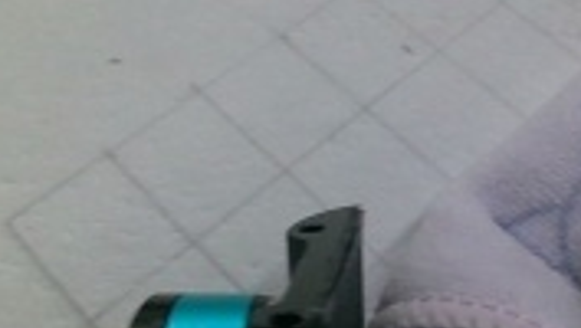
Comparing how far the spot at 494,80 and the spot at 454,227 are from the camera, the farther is the spot at 494,80.
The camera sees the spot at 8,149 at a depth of 13.5 cm.
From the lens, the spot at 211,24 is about 14.8 cm away.
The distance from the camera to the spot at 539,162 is 10.5 cm.
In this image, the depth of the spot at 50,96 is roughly 14.0 cm.
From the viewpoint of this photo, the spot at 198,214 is 12.4 cm away.
